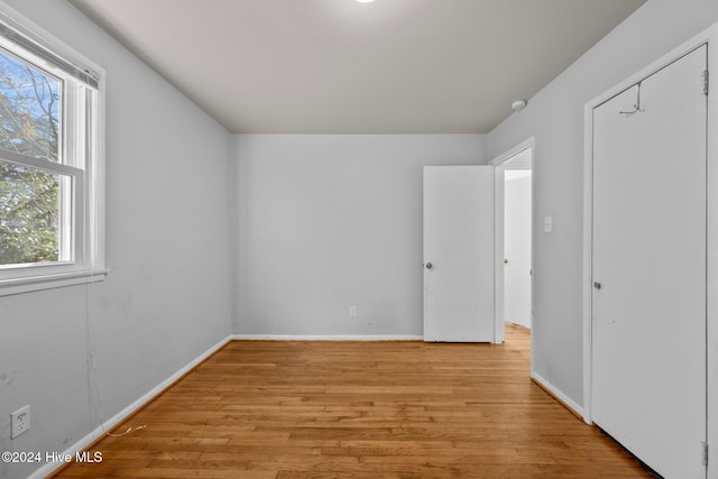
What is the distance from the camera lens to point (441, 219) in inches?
138

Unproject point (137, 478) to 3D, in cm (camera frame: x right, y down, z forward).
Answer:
(-113, 122, 154)

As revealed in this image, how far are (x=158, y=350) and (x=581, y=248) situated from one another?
10.6 feet

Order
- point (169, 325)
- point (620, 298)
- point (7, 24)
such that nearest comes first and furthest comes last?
point (7, 24)
point (620, 298)
point (169, 325)

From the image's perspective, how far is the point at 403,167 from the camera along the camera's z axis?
369cm

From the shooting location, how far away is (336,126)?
3412 millimetres

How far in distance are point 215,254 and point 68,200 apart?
1672 mm

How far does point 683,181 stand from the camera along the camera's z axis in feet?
4.60

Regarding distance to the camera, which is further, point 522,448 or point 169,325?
point 169,325

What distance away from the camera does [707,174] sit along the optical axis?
1.31m

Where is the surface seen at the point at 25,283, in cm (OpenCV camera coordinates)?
(-155, 20, 140)

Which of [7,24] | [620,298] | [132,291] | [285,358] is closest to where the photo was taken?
[7,24]

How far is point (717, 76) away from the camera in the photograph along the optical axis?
4.15 feet

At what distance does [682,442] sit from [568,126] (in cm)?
196

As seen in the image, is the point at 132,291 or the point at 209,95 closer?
the point at 132,291

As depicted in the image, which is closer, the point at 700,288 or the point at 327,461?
the point at 700,288

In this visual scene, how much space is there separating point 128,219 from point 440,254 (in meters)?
2.93

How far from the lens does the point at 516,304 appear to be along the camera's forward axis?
4430 millimetres

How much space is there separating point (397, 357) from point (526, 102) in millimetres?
2755

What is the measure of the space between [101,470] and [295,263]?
2366 millimetres

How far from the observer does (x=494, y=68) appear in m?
2.26

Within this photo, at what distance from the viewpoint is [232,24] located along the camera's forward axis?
1.78m

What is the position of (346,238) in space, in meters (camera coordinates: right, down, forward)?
(-0.16, -0.01, 3.68)
